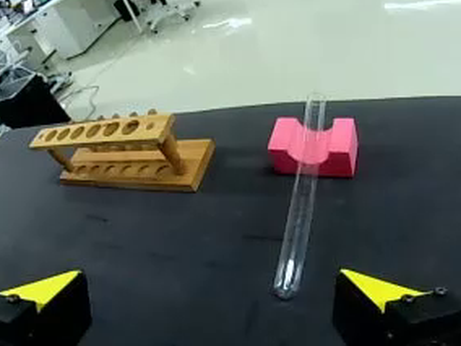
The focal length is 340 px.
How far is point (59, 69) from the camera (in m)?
3.62
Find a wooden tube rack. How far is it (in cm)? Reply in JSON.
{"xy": [171, 160], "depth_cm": 36.3}
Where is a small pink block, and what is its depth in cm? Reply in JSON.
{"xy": [330, 155], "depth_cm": 29.8}
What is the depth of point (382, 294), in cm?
8.5
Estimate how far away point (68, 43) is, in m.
3.50
